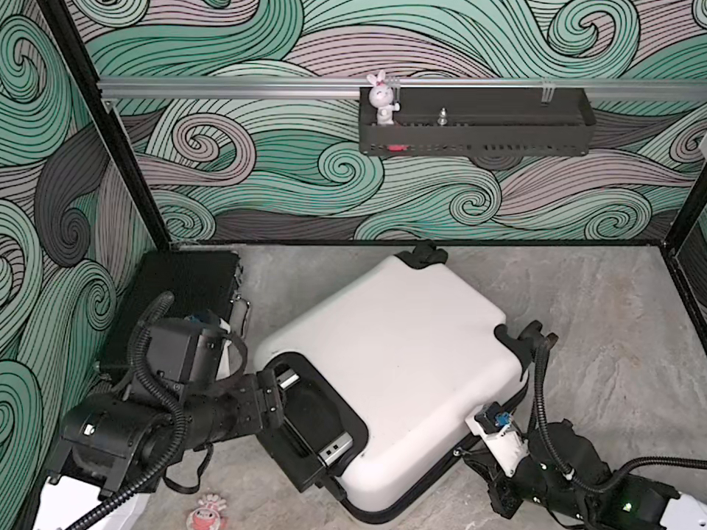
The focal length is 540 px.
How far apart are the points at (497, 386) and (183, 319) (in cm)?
46.6
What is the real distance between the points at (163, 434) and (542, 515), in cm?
64.7
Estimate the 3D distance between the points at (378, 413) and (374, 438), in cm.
3.7
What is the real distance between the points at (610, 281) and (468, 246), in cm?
32.0
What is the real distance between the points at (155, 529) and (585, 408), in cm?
74.9
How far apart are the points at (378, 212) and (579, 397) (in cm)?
57.4
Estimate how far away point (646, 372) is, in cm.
102.3
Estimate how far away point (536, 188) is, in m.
1.178
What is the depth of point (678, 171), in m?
1.139
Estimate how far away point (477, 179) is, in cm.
116.3
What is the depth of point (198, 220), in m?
1.238
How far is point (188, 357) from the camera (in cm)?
47.7
